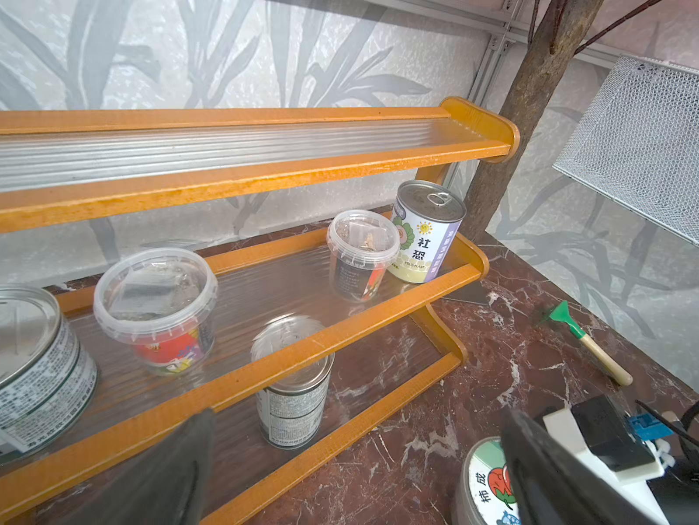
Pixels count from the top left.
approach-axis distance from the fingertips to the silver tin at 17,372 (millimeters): 47
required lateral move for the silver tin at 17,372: left
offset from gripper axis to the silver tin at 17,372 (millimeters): 171 to the left, 26 down
